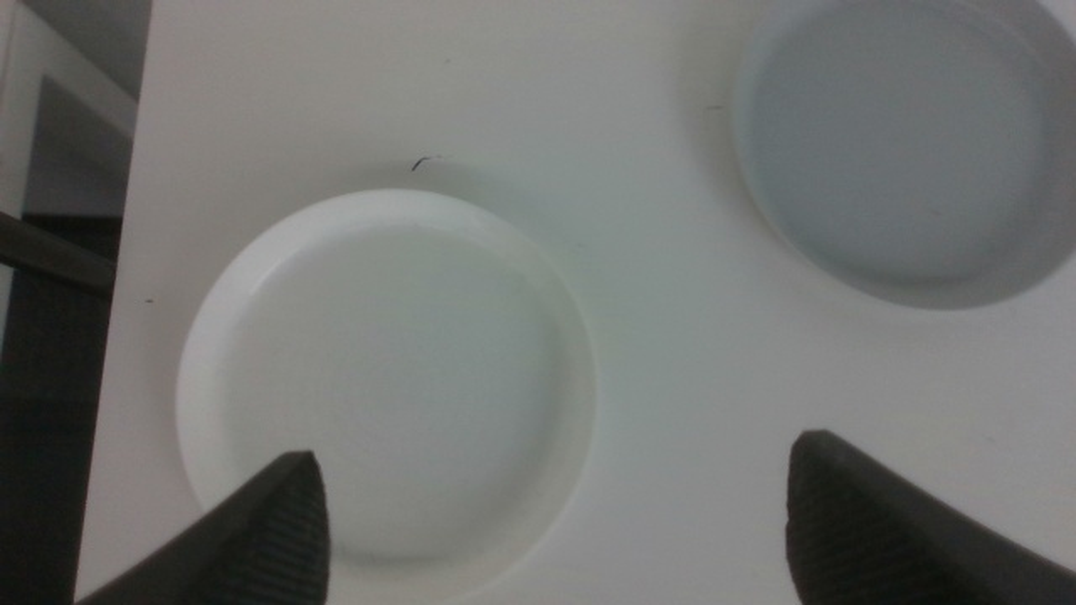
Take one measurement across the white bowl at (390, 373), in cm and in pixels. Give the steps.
Real size ≈ 19.0 cm
Edges: (223, 271), (559, 512)
Size in the image = √((559 − 223)² + (512 − 271)²) = 413 px
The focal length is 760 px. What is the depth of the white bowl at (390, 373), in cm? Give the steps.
Depth = focal length × real size / size in the image = 760 × 19.0 / 413 = 35.0 cm
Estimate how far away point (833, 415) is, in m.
0.362
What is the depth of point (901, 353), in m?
0.370
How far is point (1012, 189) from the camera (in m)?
0.389
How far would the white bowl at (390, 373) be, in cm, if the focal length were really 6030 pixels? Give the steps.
Depth = focal length × real size / size in the image = 6030 × 19.0 / 413 = 277.4 cm
